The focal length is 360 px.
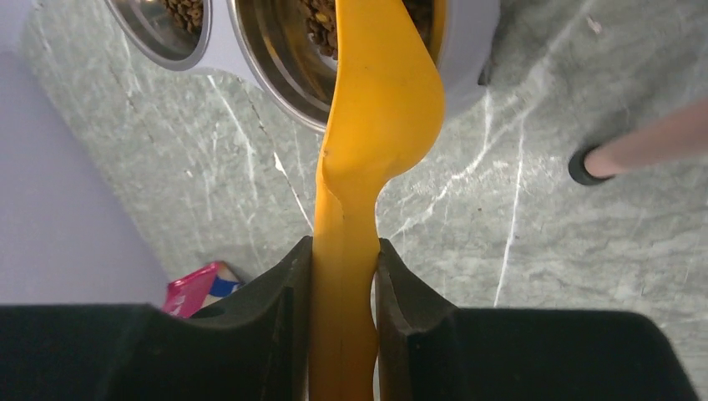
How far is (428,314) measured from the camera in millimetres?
73

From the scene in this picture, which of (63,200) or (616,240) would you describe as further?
(63,200)

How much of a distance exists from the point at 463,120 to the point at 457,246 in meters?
0.098

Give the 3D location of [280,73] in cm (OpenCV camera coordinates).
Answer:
(-5.0, -7.8, 22.4)

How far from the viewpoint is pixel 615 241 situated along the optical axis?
20.5 centimetres

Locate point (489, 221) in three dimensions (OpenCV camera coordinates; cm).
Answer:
(8.8, 1.6, 24.5)

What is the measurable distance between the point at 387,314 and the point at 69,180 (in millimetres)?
789

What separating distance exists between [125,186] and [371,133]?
63.7 cm

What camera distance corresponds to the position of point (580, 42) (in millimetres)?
169

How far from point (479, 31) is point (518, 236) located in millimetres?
137

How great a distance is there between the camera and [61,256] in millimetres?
635

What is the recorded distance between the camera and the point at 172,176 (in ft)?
1.599

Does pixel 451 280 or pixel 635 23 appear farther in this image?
pixel 451 280

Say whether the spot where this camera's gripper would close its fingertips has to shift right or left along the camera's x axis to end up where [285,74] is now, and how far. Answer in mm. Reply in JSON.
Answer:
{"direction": "left", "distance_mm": 41}

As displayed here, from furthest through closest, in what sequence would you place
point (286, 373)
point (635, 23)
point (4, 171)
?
point (4, 171) > point (635, 23) > point (286, 373)

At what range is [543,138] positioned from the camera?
20.0 cm

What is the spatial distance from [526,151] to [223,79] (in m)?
0.265

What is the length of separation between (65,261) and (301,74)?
2.191 feet

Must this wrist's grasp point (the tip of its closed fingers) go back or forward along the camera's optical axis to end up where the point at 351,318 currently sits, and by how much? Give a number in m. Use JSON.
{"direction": "back", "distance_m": 0.036}

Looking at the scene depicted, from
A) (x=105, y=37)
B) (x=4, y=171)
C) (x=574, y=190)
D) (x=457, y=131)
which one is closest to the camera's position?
(x=574, y=190)

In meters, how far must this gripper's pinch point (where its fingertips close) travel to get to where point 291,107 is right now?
0.111

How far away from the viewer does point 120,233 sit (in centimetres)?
70.3

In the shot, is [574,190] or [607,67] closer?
[607,67]

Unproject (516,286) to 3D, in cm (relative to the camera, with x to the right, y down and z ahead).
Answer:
(11.2, 6.3, 26.0)

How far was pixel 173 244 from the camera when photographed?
0.618m

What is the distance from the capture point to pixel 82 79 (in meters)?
0.501

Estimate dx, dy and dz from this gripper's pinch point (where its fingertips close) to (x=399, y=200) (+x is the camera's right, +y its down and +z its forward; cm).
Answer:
(3.6, -1.7, 13.3)
